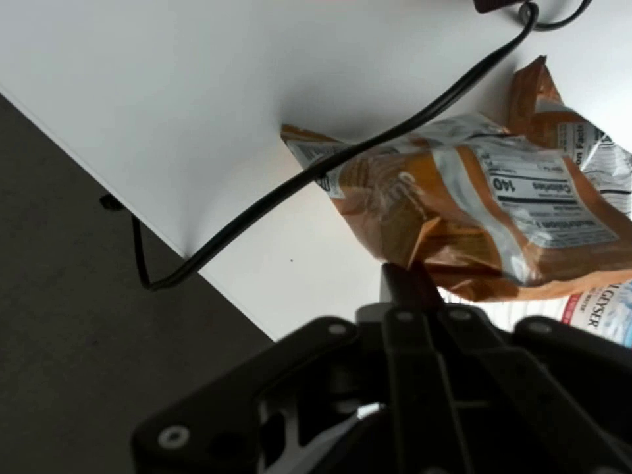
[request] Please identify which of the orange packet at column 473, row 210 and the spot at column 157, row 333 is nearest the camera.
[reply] The orange packet at column 473, row 210.
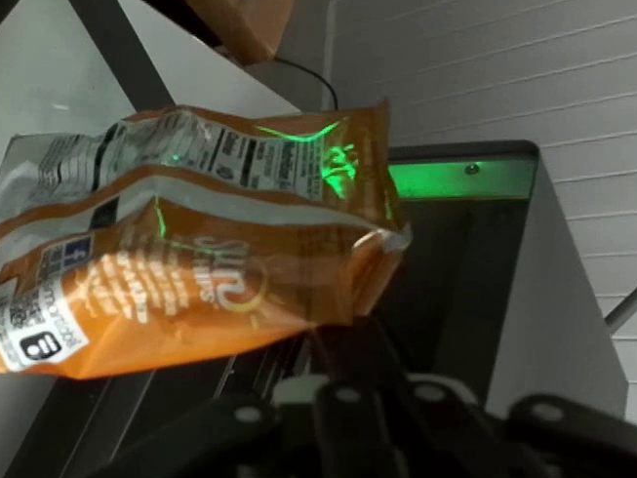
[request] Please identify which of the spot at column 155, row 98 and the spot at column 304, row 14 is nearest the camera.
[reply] The spot at column 155, row 98.
